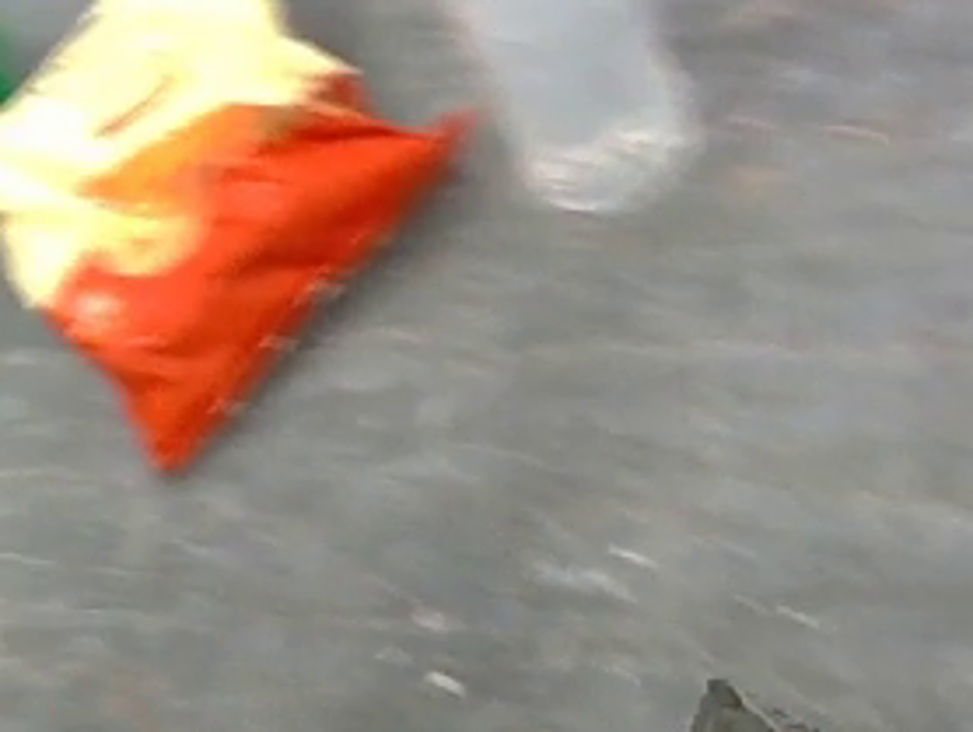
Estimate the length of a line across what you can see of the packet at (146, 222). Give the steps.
Real size ≈ 15.7 cm
Edge pixels: (50, 321), (318, 49)
Size in pixels = √((318 − 50)² + (321 − 49)²) = 382 px
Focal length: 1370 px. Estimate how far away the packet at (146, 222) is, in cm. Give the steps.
Depth = focal length × real size ÷ size in pixels = 1370 × 15.7 ÷ 382 = 56.3 cm
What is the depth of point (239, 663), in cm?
51.4
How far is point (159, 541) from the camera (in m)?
0.56
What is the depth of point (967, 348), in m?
0.43
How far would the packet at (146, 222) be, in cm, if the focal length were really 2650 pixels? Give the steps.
Depth = focal length × real size ÷ size in pixels = 2650 × 15.7 ÷ 382 = 108.9 cm
